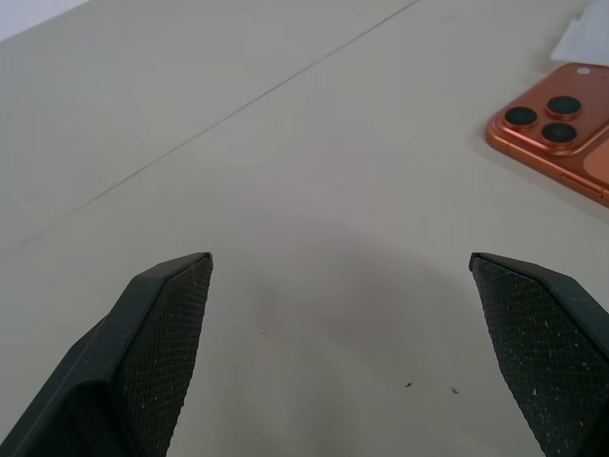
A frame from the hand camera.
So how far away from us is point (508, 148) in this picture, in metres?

Somewhere near 0.184 metres.

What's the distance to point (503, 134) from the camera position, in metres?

Around 0.187 metres.

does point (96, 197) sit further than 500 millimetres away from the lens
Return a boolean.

False

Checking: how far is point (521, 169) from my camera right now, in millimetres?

Somewhere near 177 millimetres.

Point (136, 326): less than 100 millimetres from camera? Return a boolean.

True

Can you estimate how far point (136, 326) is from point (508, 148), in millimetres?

The distance is about 183 millimetres.

